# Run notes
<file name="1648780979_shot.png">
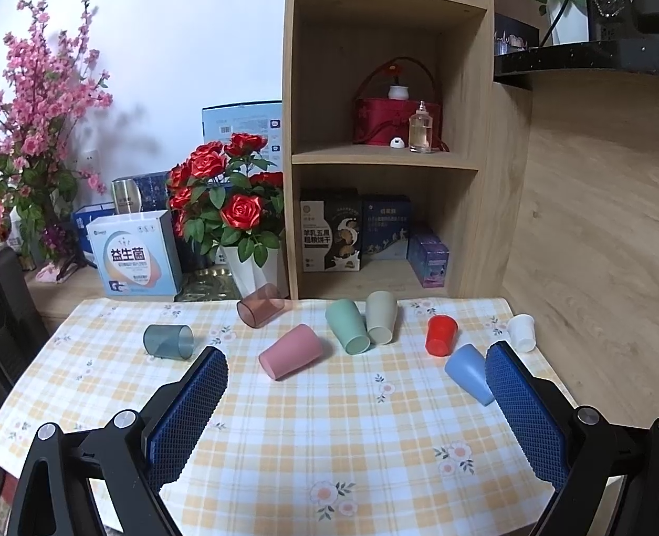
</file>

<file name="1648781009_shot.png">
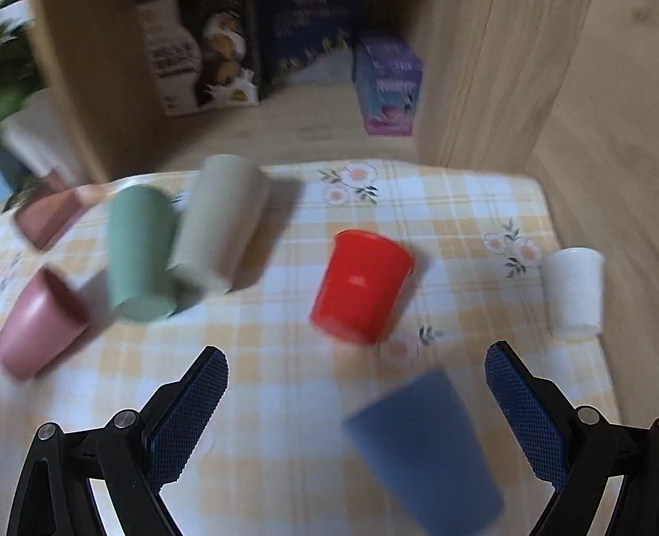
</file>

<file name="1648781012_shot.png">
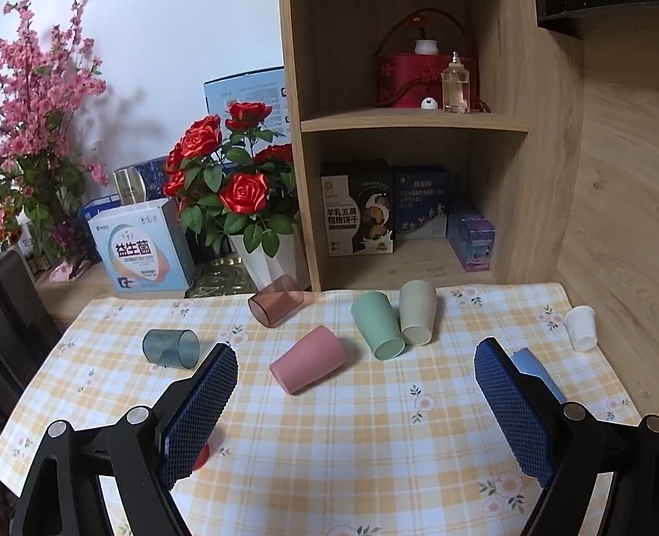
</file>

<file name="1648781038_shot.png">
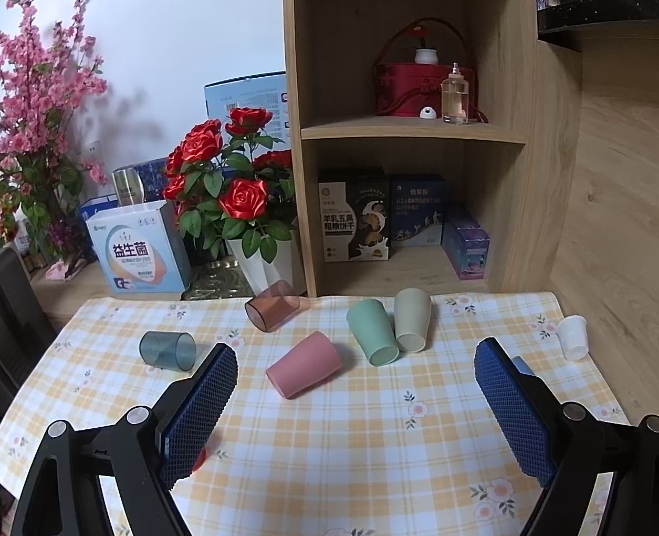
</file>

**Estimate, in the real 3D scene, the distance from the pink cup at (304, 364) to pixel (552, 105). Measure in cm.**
63.0

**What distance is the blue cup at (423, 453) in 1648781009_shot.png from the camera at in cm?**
14.4

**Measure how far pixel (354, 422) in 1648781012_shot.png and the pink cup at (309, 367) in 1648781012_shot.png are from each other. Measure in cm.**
10.5

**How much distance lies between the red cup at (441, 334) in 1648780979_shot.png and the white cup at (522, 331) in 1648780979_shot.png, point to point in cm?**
18.9

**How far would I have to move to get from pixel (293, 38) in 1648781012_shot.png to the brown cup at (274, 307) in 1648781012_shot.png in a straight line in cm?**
47.9

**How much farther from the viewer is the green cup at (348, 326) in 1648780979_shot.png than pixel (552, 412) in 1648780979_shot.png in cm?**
56.1

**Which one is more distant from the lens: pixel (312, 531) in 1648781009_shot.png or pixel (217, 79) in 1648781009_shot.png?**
pixel (217, 79) in 1648781009_shot.png

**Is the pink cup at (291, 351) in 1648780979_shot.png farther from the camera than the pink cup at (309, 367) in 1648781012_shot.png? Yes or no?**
Yes

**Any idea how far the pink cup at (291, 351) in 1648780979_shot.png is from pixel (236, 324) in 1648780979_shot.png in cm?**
21.1

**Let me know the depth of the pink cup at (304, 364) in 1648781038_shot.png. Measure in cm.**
47.1

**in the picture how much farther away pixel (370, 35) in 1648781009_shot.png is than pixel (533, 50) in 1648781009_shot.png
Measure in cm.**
18.4

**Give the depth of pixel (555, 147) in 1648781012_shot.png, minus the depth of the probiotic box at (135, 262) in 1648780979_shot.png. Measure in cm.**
-34.4

